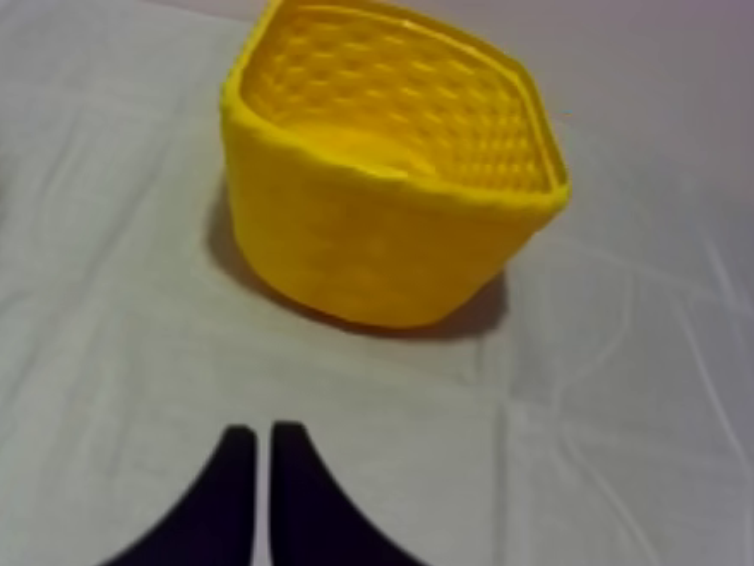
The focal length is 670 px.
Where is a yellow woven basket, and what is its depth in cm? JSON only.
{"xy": [420, 204], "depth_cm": 27.8}
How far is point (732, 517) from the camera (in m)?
0.324
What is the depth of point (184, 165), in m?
0.419
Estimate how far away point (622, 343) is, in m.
0.399
